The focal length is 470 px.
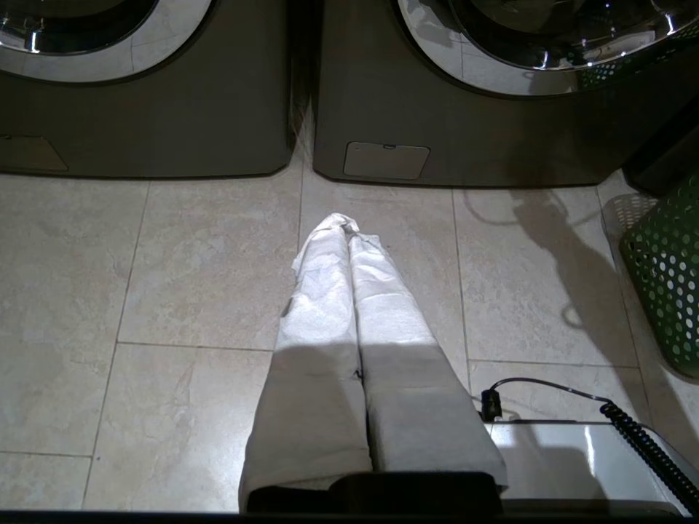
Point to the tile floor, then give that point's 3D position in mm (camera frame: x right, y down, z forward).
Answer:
(56, 291), at (-599, 60, 908)

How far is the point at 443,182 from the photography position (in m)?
1.068

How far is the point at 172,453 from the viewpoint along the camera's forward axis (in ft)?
2.678

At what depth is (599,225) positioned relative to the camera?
1.098 metres

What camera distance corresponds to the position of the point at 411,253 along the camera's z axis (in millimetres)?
1024

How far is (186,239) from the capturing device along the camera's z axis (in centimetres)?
98.6

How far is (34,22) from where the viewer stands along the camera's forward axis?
25.81 inches

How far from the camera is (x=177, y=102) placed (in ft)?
2.664

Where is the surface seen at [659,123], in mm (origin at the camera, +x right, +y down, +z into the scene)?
(585, -264, 953)

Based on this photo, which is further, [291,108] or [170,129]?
[291,108]

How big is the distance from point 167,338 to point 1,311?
34.7cm

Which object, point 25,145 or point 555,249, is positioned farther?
point 555,249

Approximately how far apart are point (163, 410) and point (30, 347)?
29.9 centimetres

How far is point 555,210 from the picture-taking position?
1.105m

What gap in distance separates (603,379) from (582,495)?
39.0 centimetres

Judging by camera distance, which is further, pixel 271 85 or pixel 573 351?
pixel 573 351

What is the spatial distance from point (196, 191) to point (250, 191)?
4.77 inches

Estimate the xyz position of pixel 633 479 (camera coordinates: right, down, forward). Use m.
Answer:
(0.361, 0.279, 0.632)
